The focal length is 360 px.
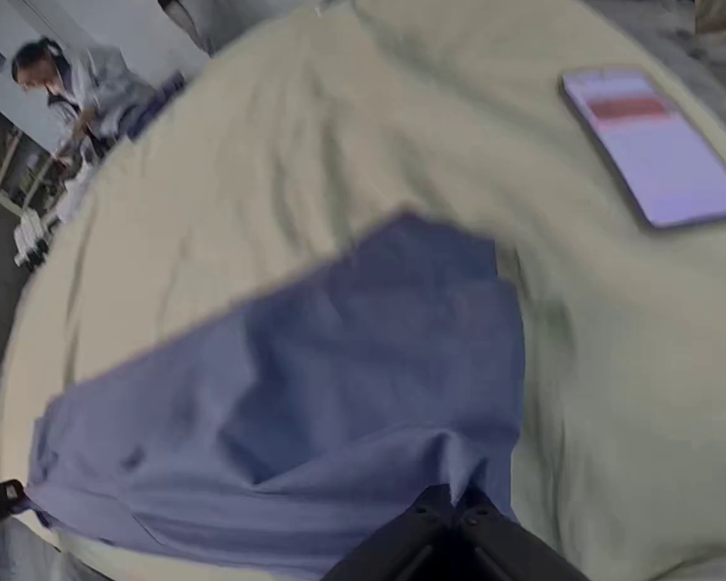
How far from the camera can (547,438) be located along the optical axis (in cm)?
13.2

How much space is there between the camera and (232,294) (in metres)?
0.275

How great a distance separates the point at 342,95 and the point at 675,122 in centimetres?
30.1

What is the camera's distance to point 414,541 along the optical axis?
68mm

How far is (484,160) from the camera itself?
22.2 cm

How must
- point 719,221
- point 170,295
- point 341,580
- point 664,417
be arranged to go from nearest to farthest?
1. point 341,580
2. point 664,417
3. point 719,221
4. point 170,295

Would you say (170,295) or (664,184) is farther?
(170,295)

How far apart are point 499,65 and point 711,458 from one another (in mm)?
333

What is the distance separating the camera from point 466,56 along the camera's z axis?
29.5cm

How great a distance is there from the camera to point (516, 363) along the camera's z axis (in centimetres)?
14.2

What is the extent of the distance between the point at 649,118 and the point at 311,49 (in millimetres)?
464

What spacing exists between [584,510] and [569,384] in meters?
0.059

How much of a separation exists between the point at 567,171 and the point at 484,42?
21.1cm

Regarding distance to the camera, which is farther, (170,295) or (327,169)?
(170,295)

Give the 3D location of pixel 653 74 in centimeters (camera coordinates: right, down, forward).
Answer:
(22.2, -19.6, 19.7)

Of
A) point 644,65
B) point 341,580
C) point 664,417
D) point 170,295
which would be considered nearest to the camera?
point 341,580

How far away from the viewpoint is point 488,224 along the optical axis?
0.648 feet

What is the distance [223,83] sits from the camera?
23.39 inches

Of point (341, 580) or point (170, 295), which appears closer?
point (341, 580)

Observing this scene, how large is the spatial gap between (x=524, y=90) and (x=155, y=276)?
0.396 meters

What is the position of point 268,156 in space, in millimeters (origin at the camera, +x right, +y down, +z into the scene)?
(-99, -135, 346)

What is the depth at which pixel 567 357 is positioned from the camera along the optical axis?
0.473ft

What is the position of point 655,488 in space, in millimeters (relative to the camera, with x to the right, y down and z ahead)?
(121, 83, 99)
